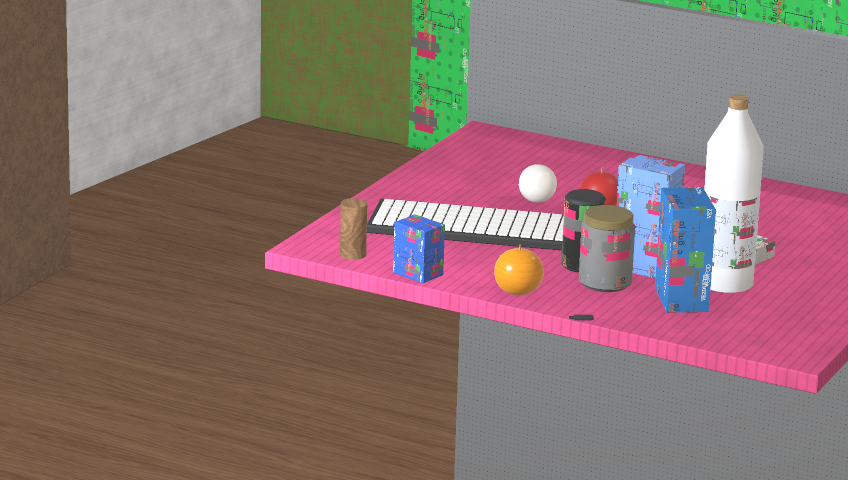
The scene depth at the bottle seen at x=734, y=196 is 4.50 meters.
The distance between the lens and the box seen at x=418, y=248 is 4.55 meters.
From where the picture was taken, the spot at pixel x=605, y=21 is about 5.10 meters away.
The distance of the jar seen at x=607, y=248 from the bottle seen at x=734, y=196 is about 0.21 meters.
